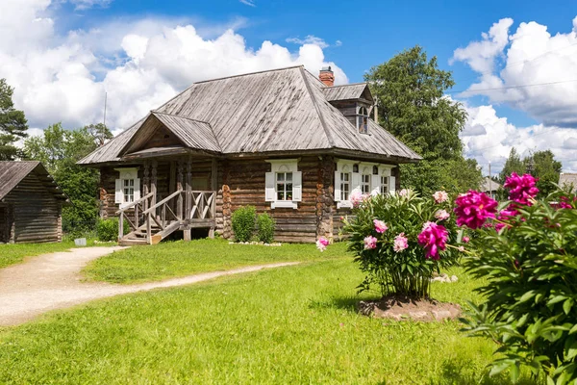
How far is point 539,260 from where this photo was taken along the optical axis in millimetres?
2779

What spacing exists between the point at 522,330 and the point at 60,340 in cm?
495

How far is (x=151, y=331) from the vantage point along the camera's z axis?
5.98 metres

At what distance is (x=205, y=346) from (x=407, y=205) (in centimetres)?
305

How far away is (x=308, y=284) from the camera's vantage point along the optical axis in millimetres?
9258

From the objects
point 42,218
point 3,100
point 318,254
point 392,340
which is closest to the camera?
point 392,340

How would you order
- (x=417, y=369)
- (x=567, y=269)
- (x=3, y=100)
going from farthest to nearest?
(x=3, y=100) > (x=417, y=369) > (x=567, y=269)

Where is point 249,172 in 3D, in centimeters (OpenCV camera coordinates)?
(-152, -77, 1958)

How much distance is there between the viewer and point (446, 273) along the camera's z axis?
1048cm

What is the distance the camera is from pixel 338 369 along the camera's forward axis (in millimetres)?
4840

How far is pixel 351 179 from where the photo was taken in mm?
19172

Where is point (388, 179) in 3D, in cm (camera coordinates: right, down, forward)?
(430, -56, 2170)

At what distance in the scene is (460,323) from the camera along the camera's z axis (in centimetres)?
629

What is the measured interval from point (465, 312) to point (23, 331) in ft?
17.5

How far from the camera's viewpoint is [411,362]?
4.94m

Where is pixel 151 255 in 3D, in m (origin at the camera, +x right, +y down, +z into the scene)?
(-3.96, 1.82, 14.50)

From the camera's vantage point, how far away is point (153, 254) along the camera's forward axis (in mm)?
14703

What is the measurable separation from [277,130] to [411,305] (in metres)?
13.3

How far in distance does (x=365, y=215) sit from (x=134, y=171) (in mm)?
17714

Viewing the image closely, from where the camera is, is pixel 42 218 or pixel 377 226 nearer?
pixel 377 226

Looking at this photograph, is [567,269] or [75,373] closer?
[567,269]

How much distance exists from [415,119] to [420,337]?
32656 mm

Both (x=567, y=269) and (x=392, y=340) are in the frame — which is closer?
(x=567, y=269)
